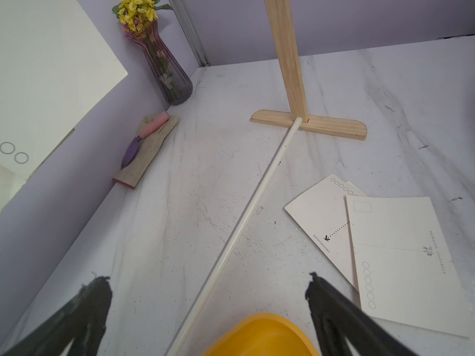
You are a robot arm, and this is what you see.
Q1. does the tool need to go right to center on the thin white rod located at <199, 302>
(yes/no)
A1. no

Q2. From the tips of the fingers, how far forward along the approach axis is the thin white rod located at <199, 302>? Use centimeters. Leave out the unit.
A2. 13

